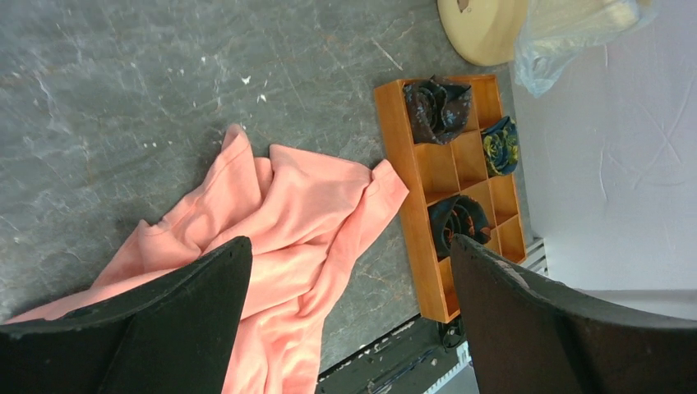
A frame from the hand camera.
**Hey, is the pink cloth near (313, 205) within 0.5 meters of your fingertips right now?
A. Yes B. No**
A.

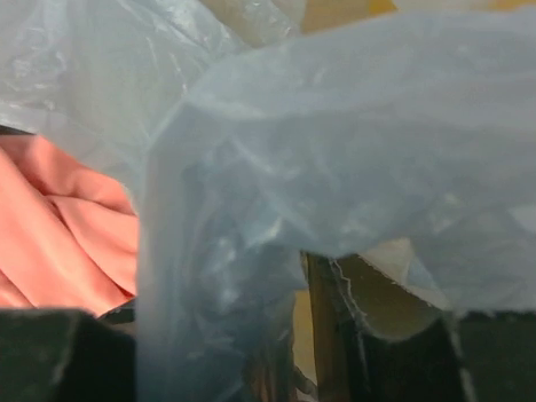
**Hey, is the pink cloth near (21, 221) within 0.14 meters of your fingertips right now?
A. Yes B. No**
B.

